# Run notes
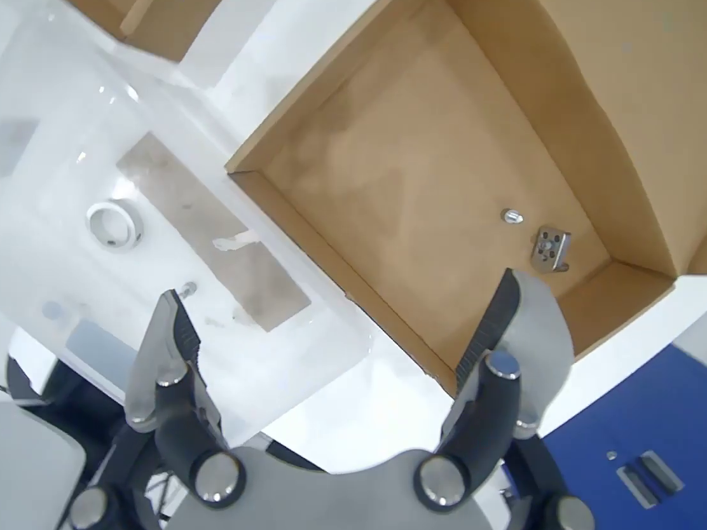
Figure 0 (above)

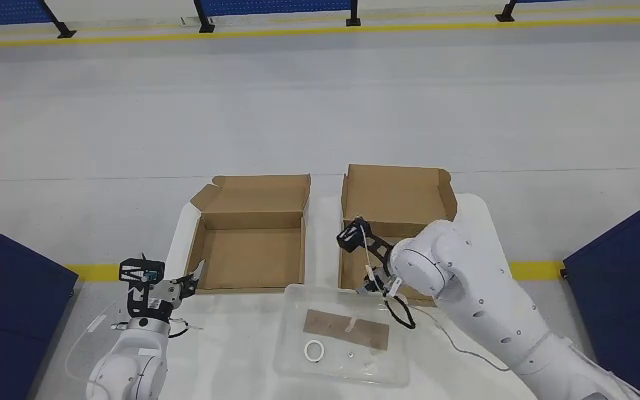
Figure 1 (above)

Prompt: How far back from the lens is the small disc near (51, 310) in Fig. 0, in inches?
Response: around 9.4 inches

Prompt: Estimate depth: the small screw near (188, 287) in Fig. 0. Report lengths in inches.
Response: around 12.2 inches

